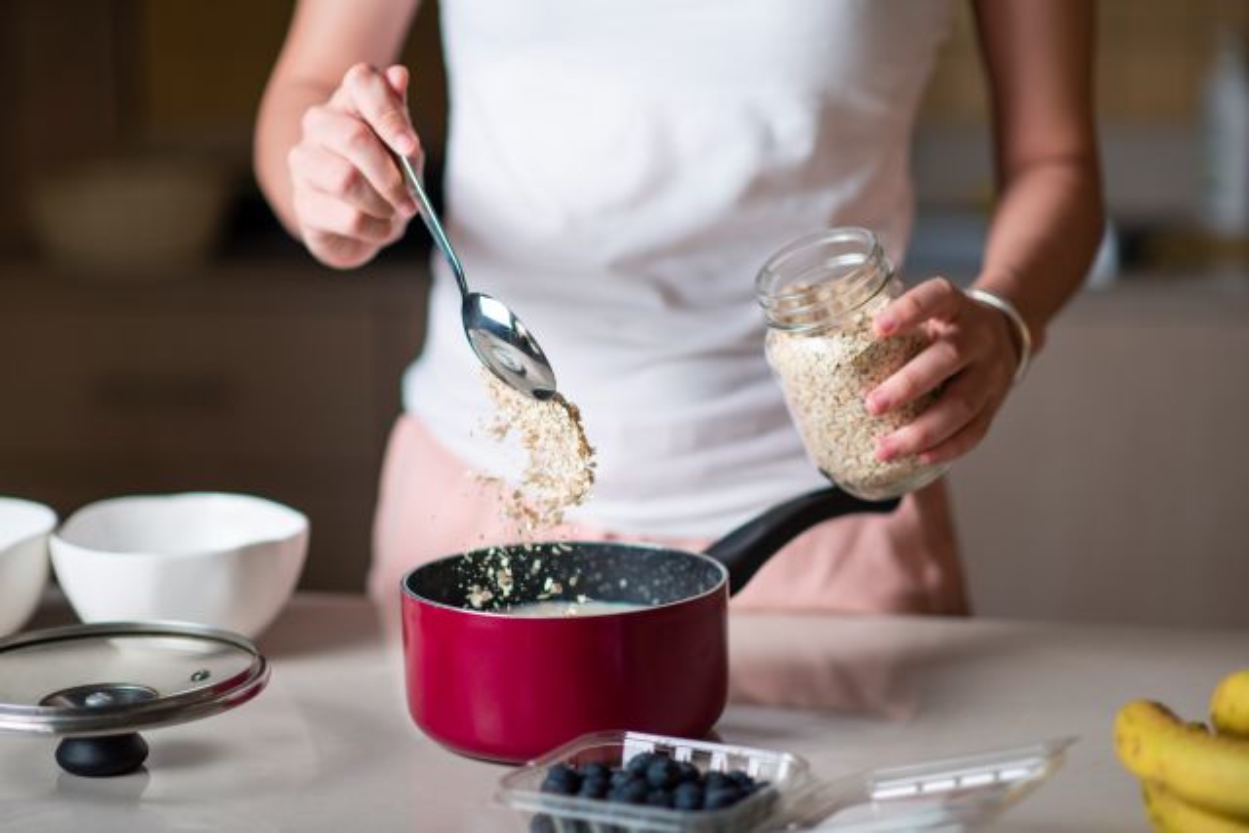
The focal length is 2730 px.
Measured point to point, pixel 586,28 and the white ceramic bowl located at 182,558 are 43 cm apart.
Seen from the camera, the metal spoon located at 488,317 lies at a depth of 144 cm.
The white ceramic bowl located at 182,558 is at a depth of 145 cm.
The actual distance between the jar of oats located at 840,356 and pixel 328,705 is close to 33 cm.
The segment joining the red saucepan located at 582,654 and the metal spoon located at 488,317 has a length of 22 cm.
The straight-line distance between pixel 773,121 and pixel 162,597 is 47 cm.
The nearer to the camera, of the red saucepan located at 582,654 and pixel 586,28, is the red saucepan located at 582,654.
